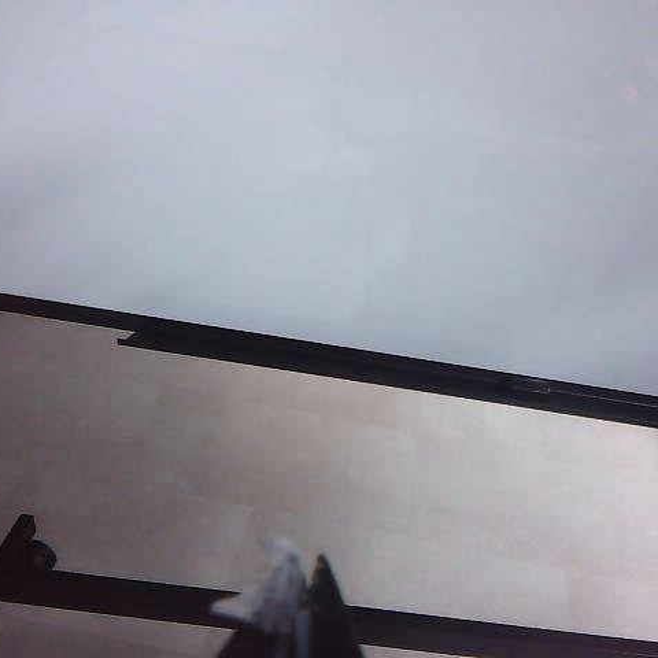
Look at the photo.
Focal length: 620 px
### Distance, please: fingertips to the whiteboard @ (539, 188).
39 cm

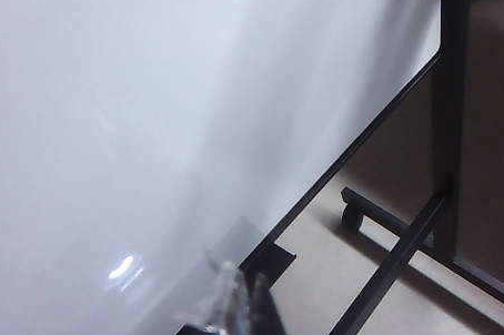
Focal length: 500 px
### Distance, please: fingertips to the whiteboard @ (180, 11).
24 cm

